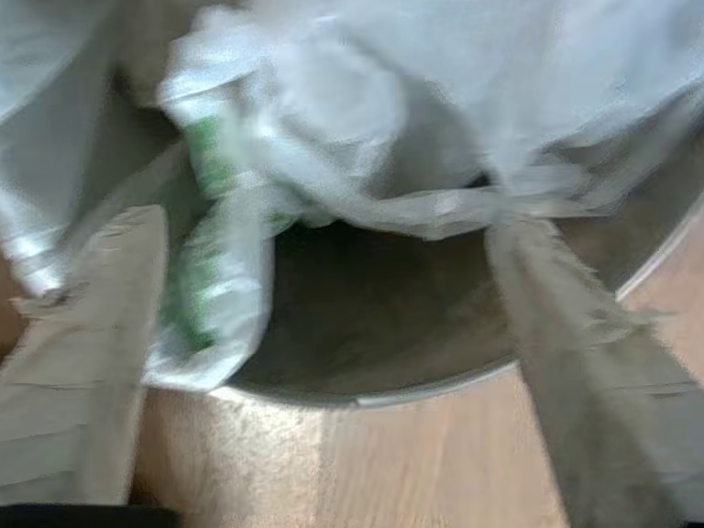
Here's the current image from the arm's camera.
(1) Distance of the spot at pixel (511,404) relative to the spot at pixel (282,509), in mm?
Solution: roughly 262 mm
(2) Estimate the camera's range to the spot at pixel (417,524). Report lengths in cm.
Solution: The depth is 67.4 cm.
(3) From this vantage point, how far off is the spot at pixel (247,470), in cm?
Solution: It's roughly 58.9 cm from the lens.
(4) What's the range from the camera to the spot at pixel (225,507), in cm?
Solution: That's 60.6 cm.
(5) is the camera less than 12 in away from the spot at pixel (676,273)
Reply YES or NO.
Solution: NO
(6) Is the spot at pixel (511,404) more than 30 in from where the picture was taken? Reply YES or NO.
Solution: NO
